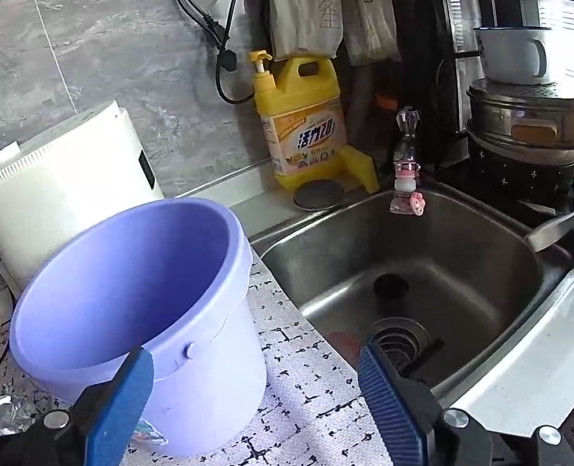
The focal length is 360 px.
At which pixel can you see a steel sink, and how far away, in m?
(417,275), 0.576 m

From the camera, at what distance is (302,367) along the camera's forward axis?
325 millimetres

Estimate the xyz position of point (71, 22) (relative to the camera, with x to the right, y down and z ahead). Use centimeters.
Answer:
(-30.4, -31.8, 38.2)

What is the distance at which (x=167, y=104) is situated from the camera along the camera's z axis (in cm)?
51.2

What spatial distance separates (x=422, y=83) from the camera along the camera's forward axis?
53.5 cm

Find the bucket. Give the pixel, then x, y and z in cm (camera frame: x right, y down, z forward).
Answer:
(138, 321), at (-15.3, 9.1, 33.7)

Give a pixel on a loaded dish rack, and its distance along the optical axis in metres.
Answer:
(533, 90), 0.372 metres

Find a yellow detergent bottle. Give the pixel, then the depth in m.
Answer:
[304, 124], 0.547 m

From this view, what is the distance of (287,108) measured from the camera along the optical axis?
525mm

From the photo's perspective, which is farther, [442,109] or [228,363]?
[442,109]

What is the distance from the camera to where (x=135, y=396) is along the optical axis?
9.4 cm

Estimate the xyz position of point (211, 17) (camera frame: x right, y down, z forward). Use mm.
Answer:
(-109, -342, 476)

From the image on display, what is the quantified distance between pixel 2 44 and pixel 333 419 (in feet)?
2.075

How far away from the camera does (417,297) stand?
0.555 m

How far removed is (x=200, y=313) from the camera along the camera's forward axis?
17.8cm

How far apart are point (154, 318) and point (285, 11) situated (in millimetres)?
464

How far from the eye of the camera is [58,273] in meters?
0.266

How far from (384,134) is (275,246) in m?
0.317

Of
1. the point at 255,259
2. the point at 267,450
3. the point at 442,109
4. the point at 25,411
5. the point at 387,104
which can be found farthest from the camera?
the point at 387,104

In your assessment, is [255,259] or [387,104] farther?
[387,104]

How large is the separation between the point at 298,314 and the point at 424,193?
302 millimetres
